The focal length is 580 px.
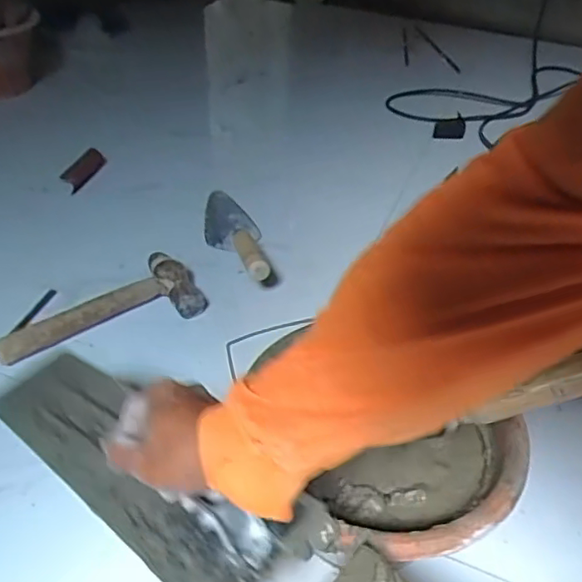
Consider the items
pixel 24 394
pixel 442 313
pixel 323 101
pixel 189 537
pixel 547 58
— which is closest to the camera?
pixel 442 313

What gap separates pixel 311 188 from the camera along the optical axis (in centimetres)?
138.9

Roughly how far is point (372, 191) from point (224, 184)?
36.4 centimetres

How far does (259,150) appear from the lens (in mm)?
1354

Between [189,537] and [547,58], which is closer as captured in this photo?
[189,537]

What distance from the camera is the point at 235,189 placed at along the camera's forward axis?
1327 millimetres

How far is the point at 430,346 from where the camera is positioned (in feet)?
0.816

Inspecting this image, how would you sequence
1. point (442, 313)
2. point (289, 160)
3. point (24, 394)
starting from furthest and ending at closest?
1. point (289, 160)
2. point (24, 394)
3. point (442, 313)

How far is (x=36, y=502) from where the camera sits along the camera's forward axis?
626 millimetres

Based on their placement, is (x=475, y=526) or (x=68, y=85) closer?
(x=475, y=526)

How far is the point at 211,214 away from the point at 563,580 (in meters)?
0.747

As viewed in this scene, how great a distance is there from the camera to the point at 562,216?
0.202 meters

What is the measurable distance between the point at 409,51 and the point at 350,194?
0.615 meters

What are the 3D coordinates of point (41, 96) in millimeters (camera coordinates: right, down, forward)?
(-650, -508, 1520)

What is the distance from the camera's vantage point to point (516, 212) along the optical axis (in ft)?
0.707

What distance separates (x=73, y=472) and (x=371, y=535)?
0.782 ft

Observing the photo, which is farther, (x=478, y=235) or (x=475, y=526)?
(x=475, y=526)

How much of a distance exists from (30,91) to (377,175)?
3.114ft

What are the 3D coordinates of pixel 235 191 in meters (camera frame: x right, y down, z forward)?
(-0.126, -0.227, 1.331)

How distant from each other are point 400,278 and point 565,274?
0.068 metres

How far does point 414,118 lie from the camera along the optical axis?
1464mm

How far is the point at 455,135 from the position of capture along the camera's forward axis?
4.493ft

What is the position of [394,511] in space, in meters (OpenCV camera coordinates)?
(0.092, 0.196, 0.518)
